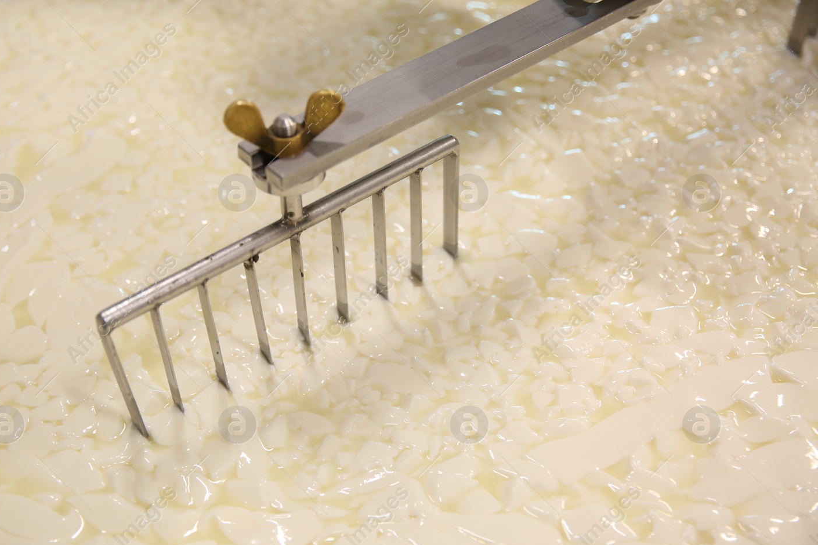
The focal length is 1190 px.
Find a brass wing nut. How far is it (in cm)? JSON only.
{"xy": [284, 123], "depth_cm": 61.6}
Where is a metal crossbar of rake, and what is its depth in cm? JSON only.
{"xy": [293, 236], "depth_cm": 68.3}
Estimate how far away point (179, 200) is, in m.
0.825
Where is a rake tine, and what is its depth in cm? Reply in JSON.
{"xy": [415, 222], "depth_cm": 75.2}
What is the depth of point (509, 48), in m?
0.696
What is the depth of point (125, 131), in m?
0.871
